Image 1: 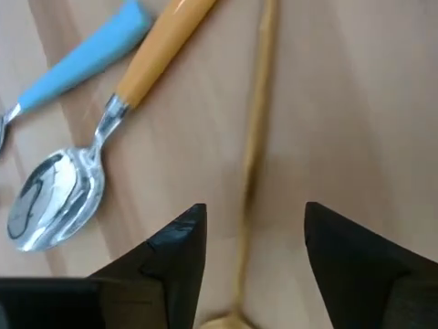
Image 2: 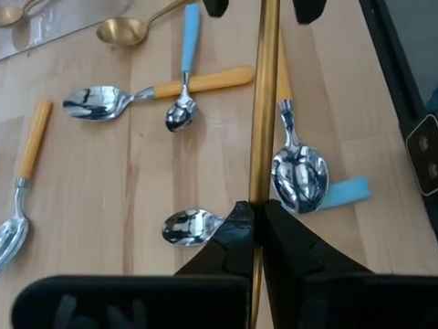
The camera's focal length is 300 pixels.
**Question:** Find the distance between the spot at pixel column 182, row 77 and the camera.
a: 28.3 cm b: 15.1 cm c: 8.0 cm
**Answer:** a

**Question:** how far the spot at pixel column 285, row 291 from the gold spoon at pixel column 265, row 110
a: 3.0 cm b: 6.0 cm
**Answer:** b

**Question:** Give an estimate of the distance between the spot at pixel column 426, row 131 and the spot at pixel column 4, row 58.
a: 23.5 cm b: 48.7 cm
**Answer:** b

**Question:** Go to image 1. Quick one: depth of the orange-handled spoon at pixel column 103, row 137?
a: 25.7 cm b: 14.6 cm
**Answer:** b

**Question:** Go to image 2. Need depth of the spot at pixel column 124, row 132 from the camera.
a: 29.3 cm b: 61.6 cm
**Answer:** a

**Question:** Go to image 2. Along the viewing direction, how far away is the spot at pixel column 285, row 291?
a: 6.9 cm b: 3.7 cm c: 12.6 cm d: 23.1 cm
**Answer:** a

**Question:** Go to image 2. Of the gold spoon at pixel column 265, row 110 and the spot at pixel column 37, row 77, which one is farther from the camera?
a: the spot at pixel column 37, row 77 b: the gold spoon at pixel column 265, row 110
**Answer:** a

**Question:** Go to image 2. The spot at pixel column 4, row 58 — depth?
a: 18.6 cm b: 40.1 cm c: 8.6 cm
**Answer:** b

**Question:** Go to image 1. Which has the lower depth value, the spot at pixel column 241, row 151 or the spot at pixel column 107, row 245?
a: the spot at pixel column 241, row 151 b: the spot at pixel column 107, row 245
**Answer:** a

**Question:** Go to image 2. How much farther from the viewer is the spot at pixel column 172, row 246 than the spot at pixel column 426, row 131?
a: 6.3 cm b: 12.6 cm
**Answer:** a

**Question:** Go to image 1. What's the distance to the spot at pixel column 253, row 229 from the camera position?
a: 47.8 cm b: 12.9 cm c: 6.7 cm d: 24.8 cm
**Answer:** b

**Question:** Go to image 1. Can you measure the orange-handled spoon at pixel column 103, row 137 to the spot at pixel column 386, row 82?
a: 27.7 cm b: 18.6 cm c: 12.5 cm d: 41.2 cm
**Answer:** c

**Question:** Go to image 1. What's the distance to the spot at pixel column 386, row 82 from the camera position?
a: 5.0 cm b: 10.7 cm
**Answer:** b

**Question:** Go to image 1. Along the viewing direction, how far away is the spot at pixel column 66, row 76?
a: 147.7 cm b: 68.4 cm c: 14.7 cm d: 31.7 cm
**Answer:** c

